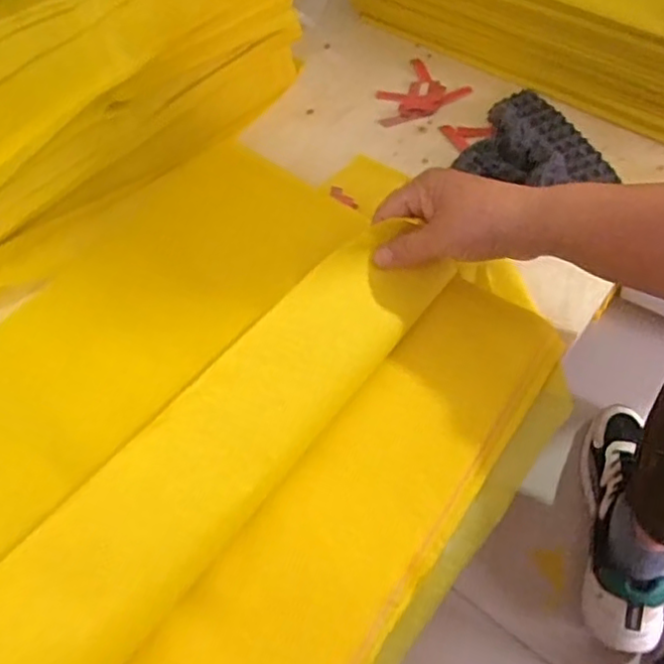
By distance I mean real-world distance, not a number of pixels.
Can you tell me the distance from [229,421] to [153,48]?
0.937ft

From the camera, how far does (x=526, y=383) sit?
0.432 metres

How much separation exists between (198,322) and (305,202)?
0.398 ft

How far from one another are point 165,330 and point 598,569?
0.496 metres

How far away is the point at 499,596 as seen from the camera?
0.768m

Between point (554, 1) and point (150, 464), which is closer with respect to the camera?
point (150, 464)

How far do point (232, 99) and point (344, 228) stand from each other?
176 mm

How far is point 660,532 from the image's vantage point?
63.0 cm

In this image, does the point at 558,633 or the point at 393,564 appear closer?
the point at 393,564

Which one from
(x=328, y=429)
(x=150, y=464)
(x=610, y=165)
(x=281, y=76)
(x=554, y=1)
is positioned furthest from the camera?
(x=281, y=76)

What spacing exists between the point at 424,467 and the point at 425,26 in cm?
43.5

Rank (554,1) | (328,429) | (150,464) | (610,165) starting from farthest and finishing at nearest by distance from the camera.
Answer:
(610,165) > (554,1) > (328,429) > (150,464)

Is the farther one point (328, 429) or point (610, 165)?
point (610, 165)

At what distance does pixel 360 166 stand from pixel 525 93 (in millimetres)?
171

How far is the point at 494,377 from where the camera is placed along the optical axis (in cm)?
43.9

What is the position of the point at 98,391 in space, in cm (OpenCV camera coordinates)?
(-14.5, 3.4, 47.6)

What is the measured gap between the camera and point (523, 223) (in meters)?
0.390

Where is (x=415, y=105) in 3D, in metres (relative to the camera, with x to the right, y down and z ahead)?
(0.077, -0.210, 0.587)

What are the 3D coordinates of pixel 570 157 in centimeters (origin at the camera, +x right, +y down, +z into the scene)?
(20.3, -14.8, 52.4)

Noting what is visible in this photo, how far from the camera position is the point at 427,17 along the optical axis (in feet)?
1.979

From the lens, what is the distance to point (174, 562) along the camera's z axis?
0.385m

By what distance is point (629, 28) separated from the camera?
0.453 m

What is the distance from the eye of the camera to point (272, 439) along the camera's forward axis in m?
0.408
